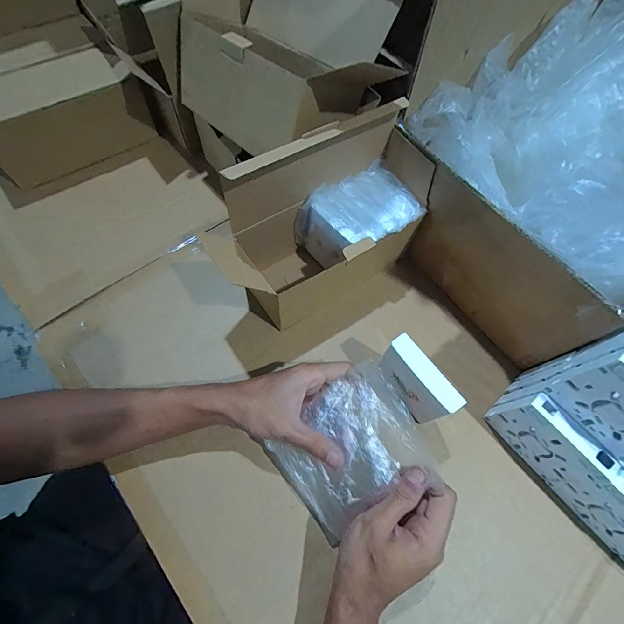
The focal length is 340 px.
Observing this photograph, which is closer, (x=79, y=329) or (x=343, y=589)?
(x=343, y=589)

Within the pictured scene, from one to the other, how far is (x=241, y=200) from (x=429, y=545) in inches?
13.38

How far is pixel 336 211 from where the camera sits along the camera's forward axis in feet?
1.274

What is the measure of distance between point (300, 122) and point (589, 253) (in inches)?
11.72

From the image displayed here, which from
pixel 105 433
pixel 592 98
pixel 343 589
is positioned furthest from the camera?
pixel 592 98

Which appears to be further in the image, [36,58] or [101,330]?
[36,58]

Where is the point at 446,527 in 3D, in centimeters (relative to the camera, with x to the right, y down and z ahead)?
(10.7, 17.2, 26.9)

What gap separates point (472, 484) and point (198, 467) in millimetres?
295

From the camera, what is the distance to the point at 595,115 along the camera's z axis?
35.6 centimetres

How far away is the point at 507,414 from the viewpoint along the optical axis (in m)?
0.353

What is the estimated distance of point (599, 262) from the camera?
0.985ft

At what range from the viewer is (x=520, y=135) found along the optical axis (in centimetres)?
37.1

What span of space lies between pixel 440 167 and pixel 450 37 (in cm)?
11.3

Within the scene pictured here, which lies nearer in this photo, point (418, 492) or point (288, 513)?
point (418, 492)

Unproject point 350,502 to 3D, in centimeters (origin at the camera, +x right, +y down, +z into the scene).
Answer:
(3.5, 17.4, 30.7)

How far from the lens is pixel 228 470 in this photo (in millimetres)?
350

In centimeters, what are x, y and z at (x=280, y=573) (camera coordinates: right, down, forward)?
(-3.0, 24.8, 31.9)

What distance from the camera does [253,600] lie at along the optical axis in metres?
0.308

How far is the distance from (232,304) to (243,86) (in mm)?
252

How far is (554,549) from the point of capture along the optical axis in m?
0.347

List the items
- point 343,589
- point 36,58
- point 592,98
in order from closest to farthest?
point 343,589 < point 592,98 < point 36,58

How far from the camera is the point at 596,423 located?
0.980ft

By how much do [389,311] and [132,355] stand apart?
0.325 m
